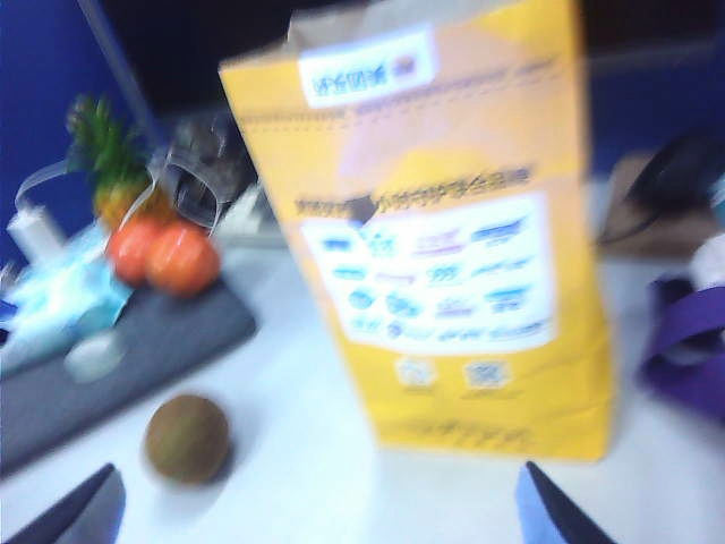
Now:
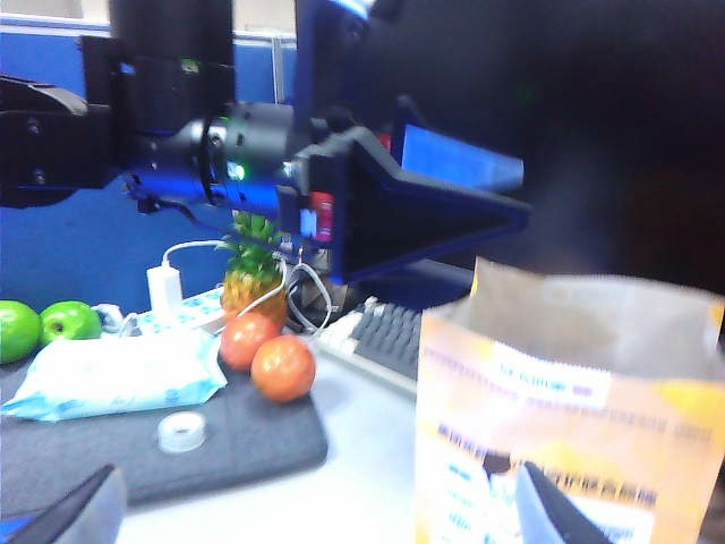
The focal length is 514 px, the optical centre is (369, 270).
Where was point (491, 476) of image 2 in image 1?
[363, 229]
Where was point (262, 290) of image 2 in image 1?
[134, 198]
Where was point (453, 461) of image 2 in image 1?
[326, 234]
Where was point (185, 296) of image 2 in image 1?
[64, 243]
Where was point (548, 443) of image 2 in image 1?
[401, 159]
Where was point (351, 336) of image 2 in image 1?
[251, 215]
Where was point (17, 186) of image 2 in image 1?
moved
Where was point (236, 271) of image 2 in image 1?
[99, 191]
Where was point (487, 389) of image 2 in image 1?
[318, 125]
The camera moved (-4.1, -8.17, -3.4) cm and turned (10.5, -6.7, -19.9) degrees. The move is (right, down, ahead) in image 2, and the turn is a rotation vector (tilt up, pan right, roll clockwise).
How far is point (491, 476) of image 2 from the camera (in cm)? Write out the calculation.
Same point in image 1: (363, 229)
Lens distortion: small
Without the rotation = (363, 229) rotated by (-10.5, 6.7, 19.9) degrees = (420, 333)
Parallax in y = 333 − 476 = -143 px
Pixels from centre = 333 − 270 = 63 px
Depth = (focal length × move down − pixels from centre × move ahead) ÷ parallax = (514 × (-8.17) − 63 × (-3.4)) ÷ (-143) = (-4199.38 − (-214.2)) ÷ (-143) = -3985.18 ÷ (-143) = 27.9 cm
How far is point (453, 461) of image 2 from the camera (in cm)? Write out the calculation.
Same point in image 1: (326, 234)
Lens distortion: small
Without the rotation = (326, 234) rotated by (-10.5, 6.7, 19.9) degrees = (384, 325)
Parallax in y = 325 − 461 = -136 px
Pixels from centre = 325 − 270 = 55 px
Depth = (focal length × move down − pixels from centre × move ahead) ÷ parallax = (514 × (-8.17) − 55 × (-3.4)) ÷ (-136) = (-4199.38 − (-187)) ÷ (-136) = -4012.38 ÷ (-136) = 29.5 cm
